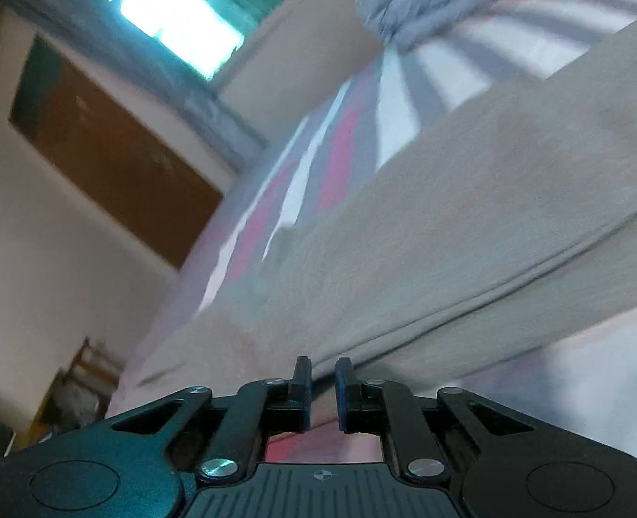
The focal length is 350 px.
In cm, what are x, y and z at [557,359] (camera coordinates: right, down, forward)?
(8.4, 3.4, 10.0)

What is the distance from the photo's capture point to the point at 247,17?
1.364 meters

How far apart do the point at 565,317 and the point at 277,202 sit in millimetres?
487

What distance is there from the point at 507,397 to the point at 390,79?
0.604 meters

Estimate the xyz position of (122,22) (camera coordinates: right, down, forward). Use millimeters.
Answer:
(-960, -1175, 1242)

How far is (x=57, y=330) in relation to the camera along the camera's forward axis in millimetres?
1539

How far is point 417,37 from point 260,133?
1149mm

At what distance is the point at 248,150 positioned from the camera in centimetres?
157.8

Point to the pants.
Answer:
(441, 238)

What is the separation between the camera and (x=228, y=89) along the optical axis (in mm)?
1534

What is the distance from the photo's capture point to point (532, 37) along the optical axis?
10.97 inches

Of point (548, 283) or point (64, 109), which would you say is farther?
point (64, 109)

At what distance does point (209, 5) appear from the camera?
1.334 metres

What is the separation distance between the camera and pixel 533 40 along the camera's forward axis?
27.1 centimetres

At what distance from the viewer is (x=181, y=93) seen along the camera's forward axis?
4.700ft

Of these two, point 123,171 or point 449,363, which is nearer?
point 449,363

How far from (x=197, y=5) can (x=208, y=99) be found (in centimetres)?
53.1

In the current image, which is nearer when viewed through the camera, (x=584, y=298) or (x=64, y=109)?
(x=584, y=298)

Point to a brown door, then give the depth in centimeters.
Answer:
(111, 154), 172.5 centimeters
